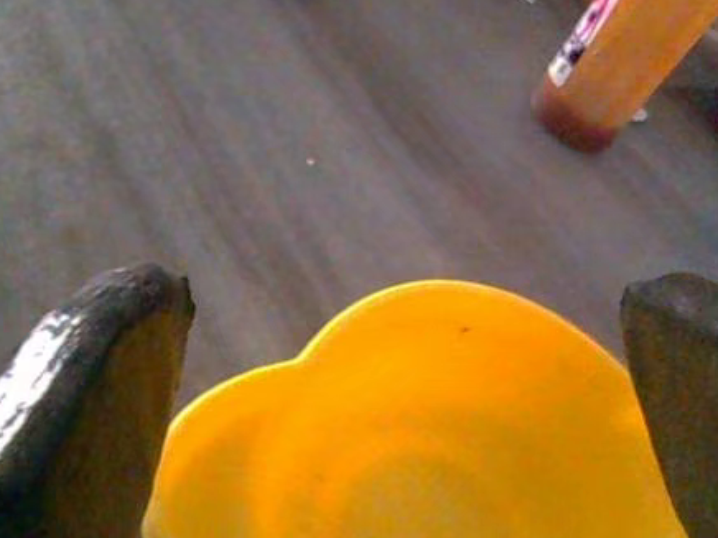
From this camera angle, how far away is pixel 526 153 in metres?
0.275

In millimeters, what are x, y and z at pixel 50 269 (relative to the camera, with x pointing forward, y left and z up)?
(164, 76, 0)

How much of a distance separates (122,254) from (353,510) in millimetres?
88

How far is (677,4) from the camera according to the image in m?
0.270

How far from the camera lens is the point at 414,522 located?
16.4 cm

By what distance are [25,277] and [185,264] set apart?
0.039 meters

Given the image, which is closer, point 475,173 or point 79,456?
point 79,456

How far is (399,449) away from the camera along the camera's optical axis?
0.169 metres

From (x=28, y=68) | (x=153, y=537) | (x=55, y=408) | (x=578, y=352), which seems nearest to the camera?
(x=55, y=408)

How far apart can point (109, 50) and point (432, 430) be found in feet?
0.527

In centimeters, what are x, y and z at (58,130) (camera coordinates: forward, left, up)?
(19.2, 8.6, 4.0)

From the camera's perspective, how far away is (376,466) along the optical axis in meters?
0.166

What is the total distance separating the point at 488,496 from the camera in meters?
0.171

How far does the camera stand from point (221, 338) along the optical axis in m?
0.170

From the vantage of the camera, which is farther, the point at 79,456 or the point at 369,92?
the point at 369,92

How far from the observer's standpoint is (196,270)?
0.181 metres

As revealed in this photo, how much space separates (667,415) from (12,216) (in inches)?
6.18

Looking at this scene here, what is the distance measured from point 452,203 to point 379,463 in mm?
107

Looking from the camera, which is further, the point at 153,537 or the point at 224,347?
the point at 224,347

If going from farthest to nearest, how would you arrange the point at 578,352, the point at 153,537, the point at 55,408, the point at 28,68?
the point at 28,68, the point at 578,352, the point at 153,537, the point at 55,408

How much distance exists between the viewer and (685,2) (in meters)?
0.269

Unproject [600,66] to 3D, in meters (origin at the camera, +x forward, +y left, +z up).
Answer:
(0.292, -0.108, 0.091)

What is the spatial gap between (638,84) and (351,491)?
0.228 metres
